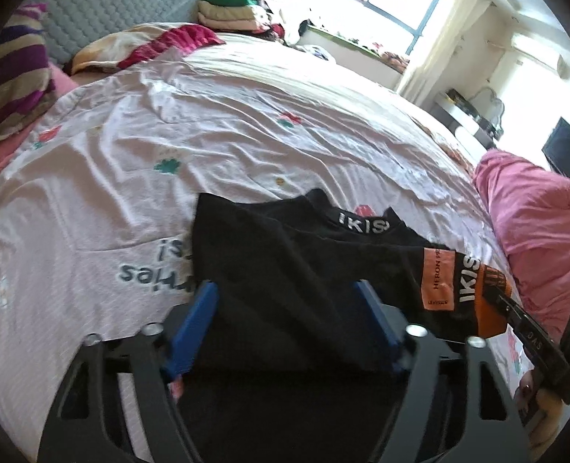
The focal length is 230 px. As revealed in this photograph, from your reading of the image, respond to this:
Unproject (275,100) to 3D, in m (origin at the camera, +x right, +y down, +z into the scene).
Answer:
(-0.021, -0.303, 0.469)

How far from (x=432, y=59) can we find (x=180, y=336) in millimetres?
3180

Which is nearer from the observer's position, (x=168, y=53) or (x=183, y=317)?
(x=183, y=317)

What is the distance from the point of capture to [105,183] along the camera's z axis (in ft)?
0.673

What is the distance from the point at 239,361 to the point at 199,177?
0.209 m

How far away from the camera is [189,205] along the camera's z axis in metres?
0.232

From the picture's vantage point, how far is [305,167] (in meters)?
0.346

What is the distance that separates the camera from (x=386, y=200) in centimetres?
37.9

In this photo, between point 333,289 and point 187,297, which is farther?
point 333,289

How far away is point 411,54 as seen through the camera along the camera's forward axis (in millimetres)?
2091

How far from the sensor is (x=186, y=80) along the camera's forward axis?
419 millimetres

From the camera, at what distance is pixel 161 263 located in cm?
18.3

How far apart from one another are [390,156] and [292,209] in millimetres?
376

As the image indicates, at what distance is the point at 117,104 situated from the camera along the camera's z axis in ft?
0.901

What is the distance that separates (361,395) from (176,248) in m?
0.214

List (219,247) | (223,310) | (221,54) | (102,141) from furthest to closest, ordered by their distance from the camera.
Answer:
(221,54) → (102,141) → (219,247) → (223,310)

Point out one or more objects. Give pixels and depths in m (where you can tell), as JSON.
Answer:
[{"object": "sleeve", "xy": [444, 284]}, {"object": "pink strawberry bedspread", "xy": [172, 139], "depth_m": 0.289}]

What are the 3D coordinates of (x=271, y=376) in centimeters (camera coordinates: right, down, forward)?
(-0.9, 10.5, 14.3)
